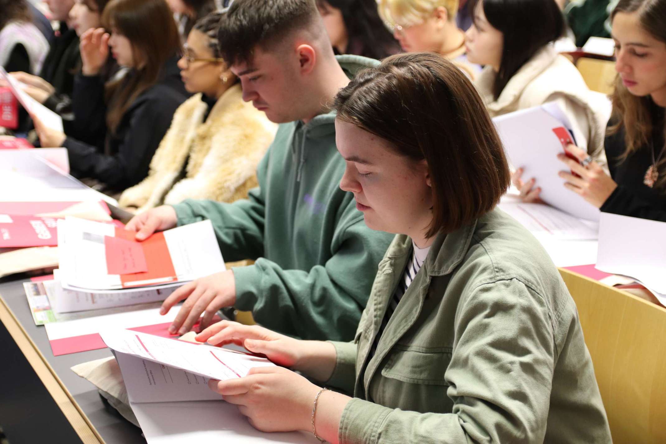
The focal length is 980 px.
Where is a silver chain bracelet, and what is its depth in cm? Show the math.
Position in the image: (313, 414)
Edges: (319, 441), (320, 390)
Size in pixels = √((320 - 319)² + (441 - 390)²) = 51 px
True size ≈ 6.0 cm
Depth = focal length · true size / size in pixels = 980 · 6.0 / 51 = 115.3 cm
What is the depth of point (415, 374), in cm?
115.8
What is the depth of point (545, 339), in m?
1.070
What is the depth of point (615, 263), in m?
1.490
